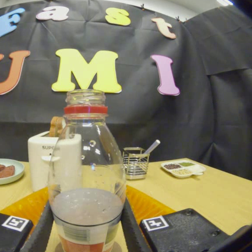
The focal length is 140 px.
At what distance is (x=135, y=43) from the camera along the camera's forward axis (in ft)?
2.508

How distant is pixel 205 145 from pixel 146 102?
0.567m

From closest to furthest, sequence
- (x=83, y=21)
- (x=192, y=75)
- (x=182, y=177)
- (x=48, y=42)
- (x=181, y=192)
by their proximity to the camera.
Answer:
1. (x=181, y=192)
2. (x=182, y=177)
3. (x=48, y=42)
4. (x=83, y=21)
5. (x=192, y=75)

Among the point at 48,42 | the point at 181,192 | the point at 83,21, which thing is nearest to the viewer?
the point at 181,192

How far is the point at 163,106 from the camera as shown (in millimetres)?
774

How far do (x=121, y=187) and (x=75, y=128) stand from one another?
0.190ft

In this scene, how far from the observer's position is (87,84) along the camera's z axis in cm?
64.6

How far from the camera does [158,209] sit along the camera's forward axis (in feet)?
0.296

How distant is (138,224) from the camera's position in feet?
0.237

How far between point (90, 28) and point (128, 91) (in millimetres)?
536

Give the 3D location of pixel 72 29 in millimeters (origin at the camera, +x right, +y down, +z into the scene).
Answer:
(-261, -675, 640)

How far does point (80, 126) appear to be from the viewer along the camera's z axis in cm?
9.1

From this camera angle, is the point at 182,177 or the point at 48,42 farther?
the point at 48,42

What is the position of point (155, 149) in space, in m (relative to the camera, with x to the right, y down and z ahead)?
(0.163, 0.140, 0.759)

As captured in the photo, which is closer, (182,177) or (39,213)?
(39,213)

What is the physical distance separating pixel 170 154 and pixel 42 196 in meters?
0.789

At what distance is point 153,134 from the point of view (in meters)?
0.751

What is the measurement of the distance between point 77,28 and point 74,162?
3.072 feet

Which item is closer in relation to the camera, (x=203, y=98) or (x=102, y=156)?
(x=102, y=156)

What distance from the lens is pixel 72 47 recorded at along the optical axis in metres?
0.637

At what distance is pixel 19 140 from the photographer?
1.730 feet

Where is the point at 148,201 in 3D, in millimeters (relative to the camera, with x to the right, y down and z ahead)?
(23, 69, 104)

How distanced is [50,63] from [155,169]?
0.731 metres
